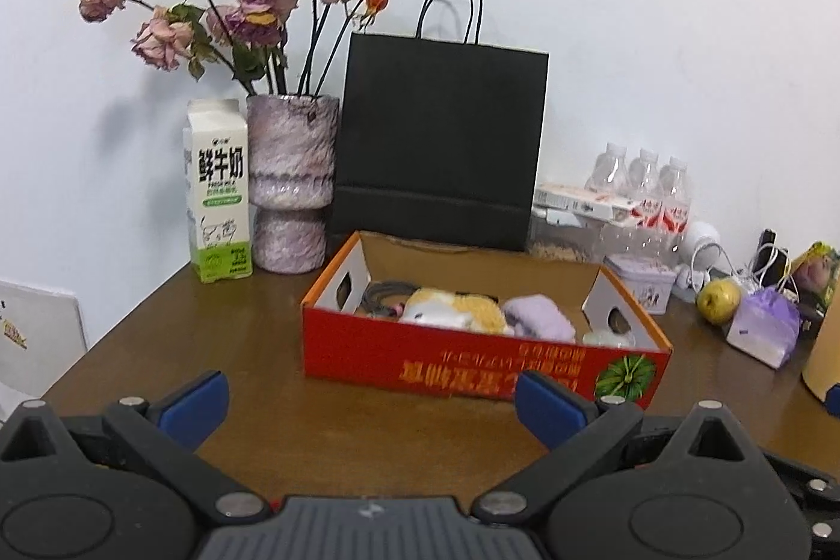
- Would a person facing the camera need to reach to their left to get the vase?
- No.
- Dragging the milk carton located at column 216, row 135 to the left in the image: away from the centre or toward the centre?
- Away from the centre.
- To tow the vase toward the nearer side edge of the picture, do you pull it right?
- No.
